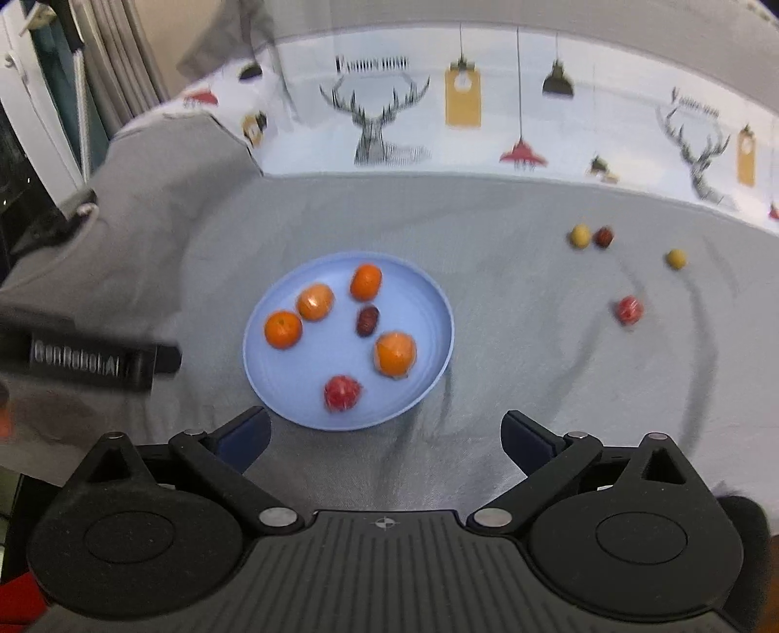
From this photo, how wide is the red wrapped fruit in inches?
1.2 inches
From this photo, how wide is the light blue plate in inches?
7.8 inches
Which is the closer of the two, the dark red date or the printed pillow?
the dark red date
